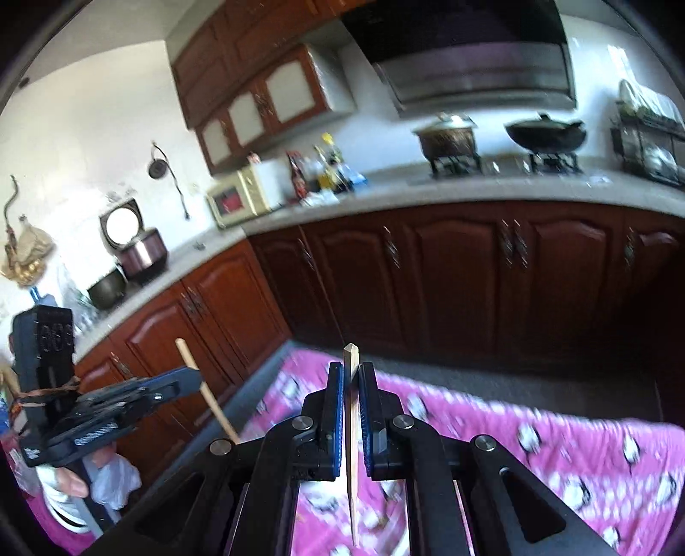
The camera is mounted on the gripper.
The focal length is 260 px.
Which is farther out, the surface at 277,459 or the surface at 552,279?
the surface at 552,279
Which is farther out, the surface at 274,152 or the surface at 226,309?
the surface at 274,152
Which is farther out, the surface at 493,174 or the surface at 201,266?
the surface at 201,266
